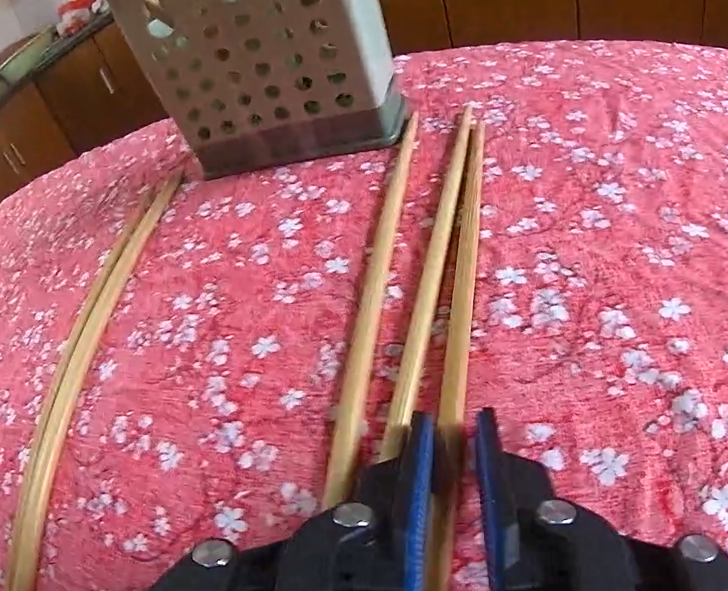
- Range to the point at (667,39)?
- It's about 100.9 centimetres away.
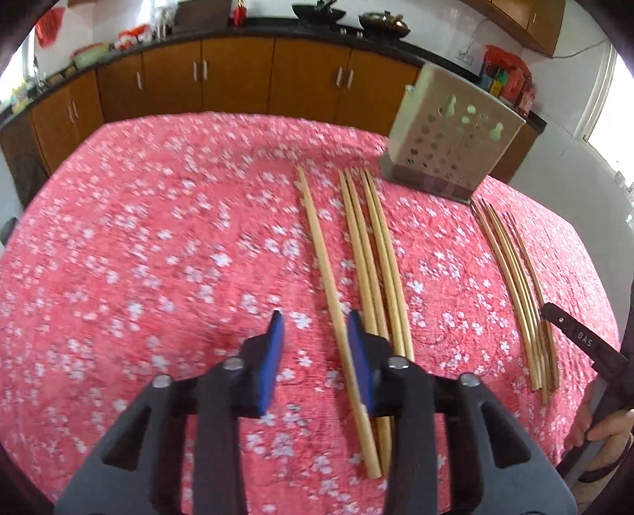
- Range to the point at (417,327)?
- It's about 15.7 centimetres away.
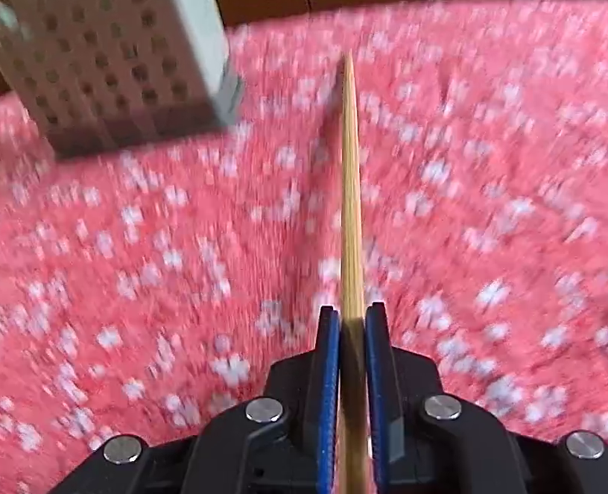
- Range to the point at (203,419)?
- It's about 14.7 centimetres away.
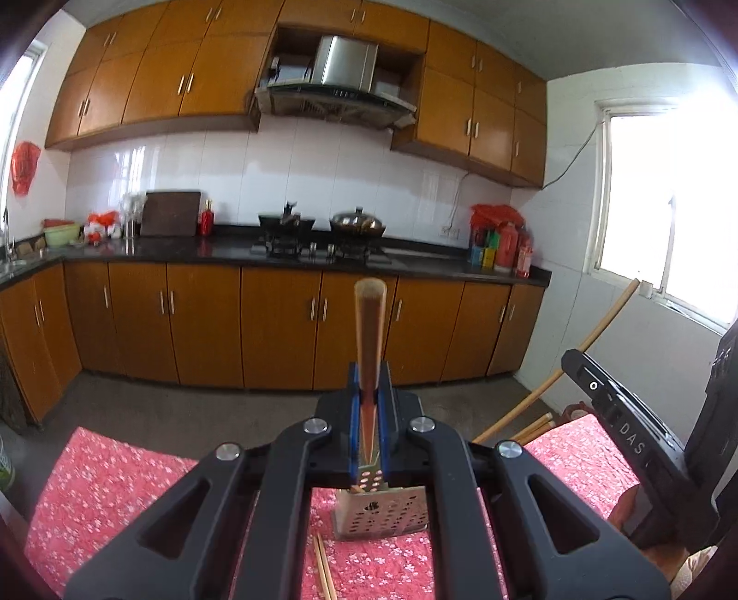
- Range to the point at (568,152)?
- It's about 143.7 centimetres away.
